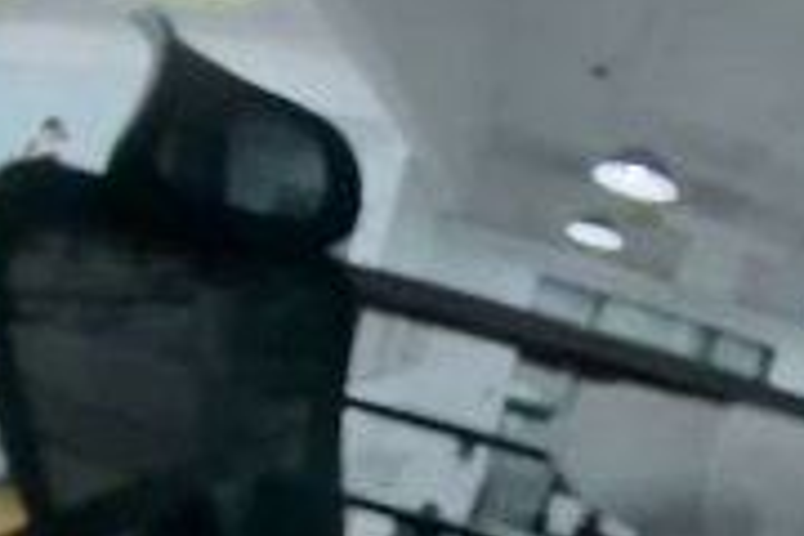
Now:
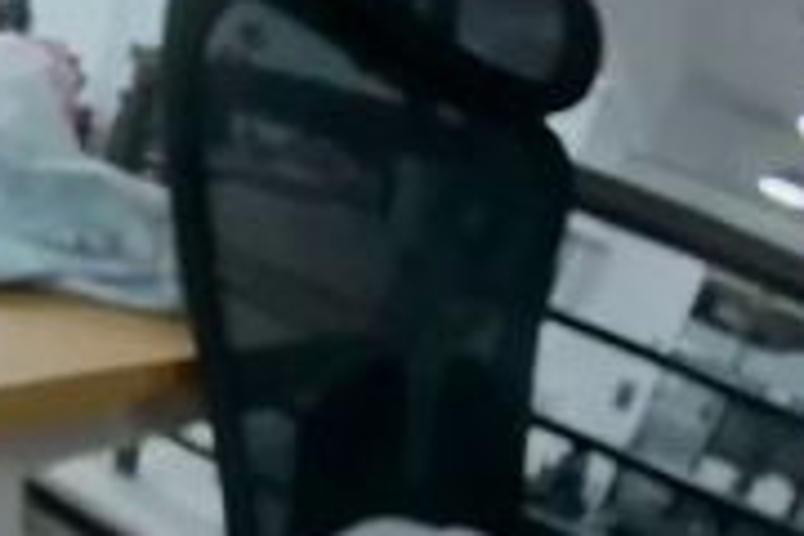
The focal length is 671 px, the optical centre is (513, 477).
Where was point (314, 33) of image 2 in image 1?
[99, 236]
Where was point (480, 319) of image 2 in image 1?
[285, 437]
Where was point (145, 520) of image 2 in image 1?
out of view
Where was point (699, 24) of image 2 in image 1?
[494, 85]
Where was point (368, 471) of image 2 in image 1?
out of view
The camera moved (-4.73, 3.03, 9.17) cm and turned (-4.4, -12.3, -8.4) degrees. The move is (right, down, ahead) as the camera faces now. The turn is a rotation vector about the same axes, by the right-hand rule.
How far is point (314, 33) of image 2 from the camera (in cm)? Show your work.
Match in image 1: (99, 236)
Lens distortion: too large to triangulate
Depth: about 35.9 cm
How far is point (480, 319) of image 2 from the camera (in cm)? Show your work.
Match in image 1: (285, 437)
Lens distortion: small
Corrected for the turn = (285, 437) rotated by (4.4, 12.3, 8.4) degrees = (447, 367)
Shift in y = 367 - 319 = 48 px
Pixels from centre = 367 - 477 = -110 px
Depth = (focal length * move down - pixels from centre * move ahead) / shift = (671 * 3.03 - (-110) * 9.17) / 48 = (2033.13 - (-1008.7)) / 48 = 3041.83 / 48 = 63.4 cm
